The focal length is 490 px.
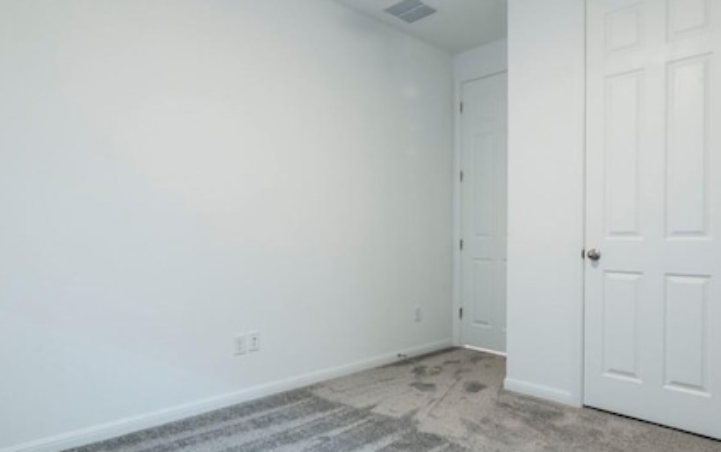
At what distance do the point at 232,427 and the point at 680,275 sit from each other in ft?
8.57

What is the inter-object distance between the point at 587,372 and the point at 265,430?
192cm

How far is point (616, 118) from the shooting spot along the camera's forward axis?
2.77m

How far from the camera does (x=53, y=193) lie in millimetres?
2627

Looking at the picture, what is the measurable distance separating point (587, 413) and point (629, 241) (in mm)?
1060

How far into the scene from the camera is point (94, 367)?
2.77 metres

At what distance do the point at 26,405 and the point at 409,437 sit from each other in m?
1.85

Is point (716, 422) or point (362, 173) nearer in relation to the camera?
point (716, 422)

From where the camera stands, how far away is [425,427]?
9.18 feet

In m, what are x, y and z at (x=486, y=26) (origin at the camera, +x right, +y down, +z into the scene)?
(1.09, -1.71, 4.01)

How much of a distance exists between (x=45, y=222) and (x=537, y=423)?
2.79 metres

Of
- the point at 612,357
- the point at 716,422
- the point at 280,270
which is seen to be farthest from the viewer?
the point at 280,270

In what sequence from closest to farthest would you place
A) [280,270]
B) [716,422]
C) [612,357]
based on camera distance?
1. [716,422]
2. [612,357]
3. [280,270]

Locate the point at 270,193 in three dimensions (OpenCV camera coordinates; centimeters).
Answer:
(-60, -23, 346)

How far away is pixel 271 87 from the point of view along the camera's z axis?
11.3 feet

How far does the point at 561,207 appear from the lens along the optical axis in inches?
120

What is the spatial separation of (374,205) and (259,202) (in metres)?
1.04

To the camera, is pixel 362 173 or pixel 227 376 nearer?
pixel 227 376

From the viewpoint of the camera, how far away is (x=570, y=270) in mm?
3024

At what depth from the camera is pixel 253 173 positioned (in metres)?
3.36

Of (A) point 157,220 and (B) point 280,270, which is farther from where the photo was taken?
(B) point 280,270

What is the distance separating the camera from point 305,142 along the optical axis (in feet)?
11.9

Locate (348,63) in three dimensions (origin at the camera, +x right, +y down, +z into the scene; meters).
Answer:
(-0.08, -1.30, 3.88)
